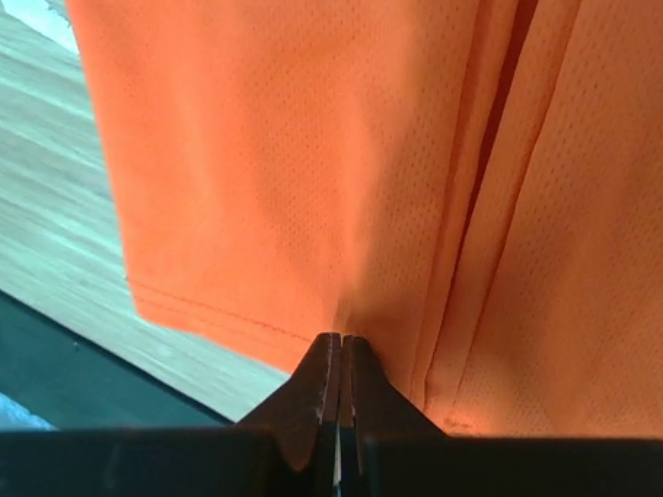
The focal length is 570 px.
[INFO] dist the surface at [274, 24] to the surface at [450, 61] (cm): 3.7
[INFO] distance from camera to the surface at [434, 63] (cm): 9.7
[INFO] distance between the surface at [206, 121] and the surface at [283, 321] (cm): 5.9
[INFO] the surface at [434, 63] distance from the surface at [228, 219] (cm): 7.2
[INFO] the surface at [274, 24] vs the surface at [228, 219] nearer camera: surface at [274, 24]
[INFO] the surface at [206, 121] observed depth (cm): 13.5
